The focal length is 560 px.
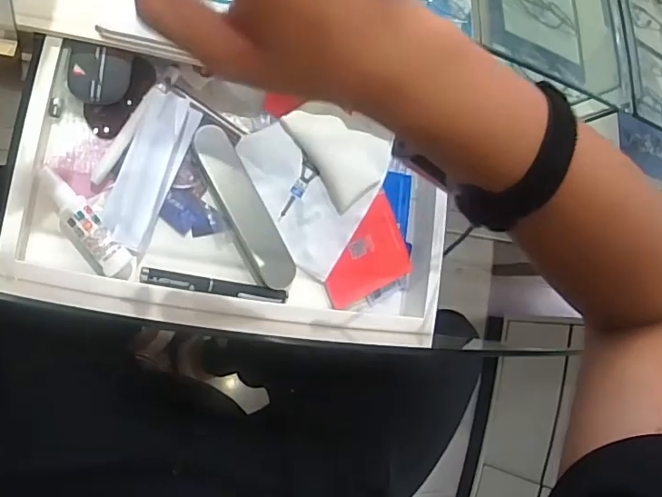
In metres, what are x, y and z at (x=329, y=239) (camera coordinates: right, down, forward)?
(-0.002, -0.010, 0.581)

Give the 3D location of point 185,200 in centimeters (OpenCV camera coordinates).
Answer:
(-13.9, -4.6, 52.1)

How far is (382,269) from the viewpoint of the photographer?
1.979 feet

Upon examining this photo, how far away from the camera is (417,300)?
61.9 centimetres

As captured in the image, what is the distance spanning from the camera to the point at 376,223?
0.59 meters

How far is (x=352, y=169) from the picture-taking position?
22.73 inches

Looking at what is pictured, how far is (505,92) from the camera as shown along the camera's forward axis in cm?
23.9

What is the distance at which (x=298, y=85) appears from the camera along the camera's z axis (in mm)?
207

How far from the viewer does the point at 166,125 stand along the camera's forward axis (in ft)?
1.57

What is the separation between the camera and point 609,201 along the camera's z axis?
0.868 feet

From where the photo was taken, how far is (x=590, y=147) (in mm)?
260

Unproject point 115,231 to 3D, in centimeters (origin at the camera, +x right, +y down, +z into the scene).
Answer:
(-19.0, -1.3, 46.9)
